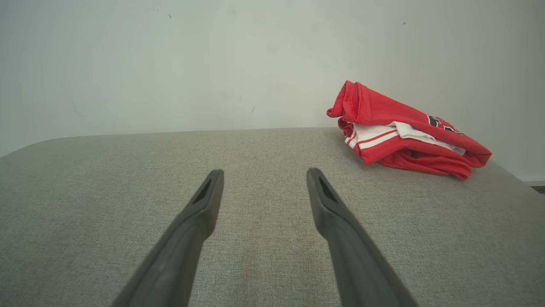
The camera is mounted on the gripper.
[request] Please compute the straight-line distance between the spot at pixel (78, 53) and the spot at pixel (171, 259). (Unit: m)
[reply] Roughly 0.747 metres.
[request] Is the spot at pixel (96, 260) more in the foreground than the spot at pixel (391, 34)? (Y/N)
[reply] Y
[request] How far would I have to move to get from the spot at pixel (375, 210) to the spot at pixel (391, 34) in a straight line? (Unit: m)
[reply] Approximately 0.457 metres.
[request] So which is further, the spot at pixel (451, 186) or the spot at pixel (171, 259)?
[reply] It would be the spot at pixel (451, 186).
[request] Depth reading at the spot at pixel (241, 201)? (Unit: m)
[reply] Estimated at 0.251 metres.
